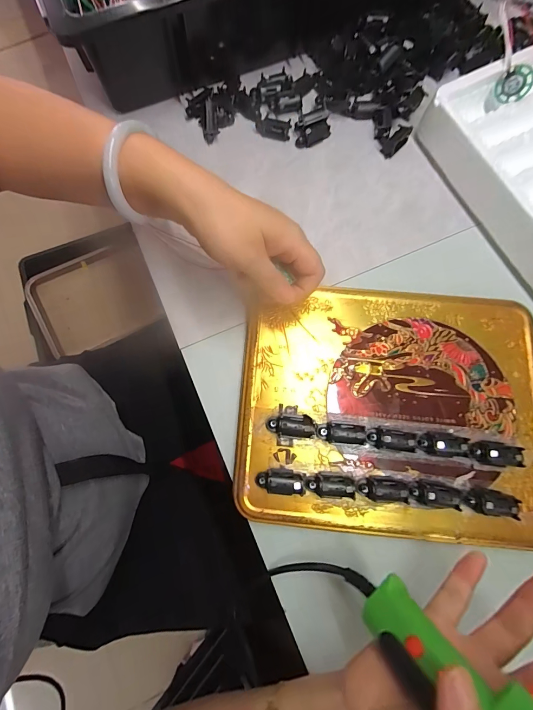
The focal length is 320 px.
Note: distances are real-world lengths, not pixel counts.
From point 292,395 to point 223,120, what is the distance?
0.29m

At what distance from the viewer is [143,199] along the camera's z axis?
0.712 feet

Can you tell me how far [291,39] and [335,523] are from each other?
0.48 m

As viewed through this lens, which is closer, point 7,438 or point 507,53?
point 7,438

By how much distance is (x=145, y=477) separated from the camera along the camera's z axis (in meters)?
0.42

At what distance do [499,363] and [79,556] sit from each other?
0.43 m

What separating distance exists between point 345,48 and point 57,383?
47.7 centimetres

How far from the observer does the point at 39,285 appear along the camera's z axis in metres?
0.80

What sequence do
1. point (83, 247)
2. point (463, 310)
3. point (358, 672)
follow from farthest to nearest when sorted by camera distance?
point (83, 247) > point (463, 310) > point (358, 672)

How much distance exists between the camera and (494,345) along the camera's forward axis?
28.5 centimetres

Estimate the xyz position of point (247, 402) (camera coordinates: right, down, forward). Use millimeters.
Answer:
(-17, 38, 267)

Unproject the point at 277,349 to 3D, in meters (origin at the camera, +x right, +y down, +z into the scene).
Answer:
(0.007, -0.006, 0.274)

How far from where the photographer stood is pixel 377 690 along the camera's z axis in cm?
19.1

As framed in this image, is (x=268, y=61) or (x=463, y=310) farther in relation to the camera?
(x=268, y=61)

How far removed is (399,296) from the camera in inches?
11.39

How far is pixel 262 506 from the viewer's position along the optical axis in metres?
0.25

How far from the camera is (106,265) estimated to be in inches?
32.95

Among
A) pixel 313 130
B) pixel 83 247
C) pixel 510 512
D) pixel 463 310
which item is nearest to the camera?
pixel 510 512

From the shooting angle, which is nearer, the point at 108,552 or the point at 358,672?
the point at 358,672

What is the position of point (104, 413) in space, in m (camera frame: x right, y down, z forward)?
(-0.196, 0.069, 0.379)

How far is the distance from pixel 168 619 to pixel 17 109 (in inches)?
22.07

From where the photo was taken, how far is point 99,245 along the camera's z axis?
32.87 inches

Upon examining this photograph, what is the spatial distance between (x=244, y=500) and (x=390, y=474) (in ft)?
0.38
